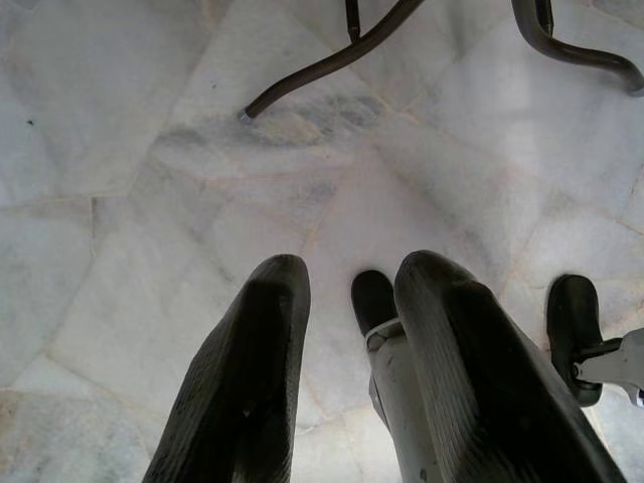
The spot at column 138, row 336 closer than 0.28 m to the lens?
a: Yes
b: No
b: No
Tell me how far into the scene the spot at column 321, row 42 sits, measured from the camera.
a: 0.482 m
b: 0.686 m
b: 0.686 m
i need the depth for the spot at column 310, row 101
a: 0.142 m
b: 0.683 m
c: 0.312 m
d: 0.065 m
b: 0.683 m
Camera-to-spot at column 106, row 364 range?
a: 1.272 m
b: 0.681 m
b: 0.681 m
What distance is the spot at column 522, row 79 from the camera at?
a: 0.667 m
b: 1.397 m
a: 0.667 m
Tell me the distance between the camera and the spot at column 535, row 219.
a: 0.651 m
b: 1.254 m
a: 0.651 m
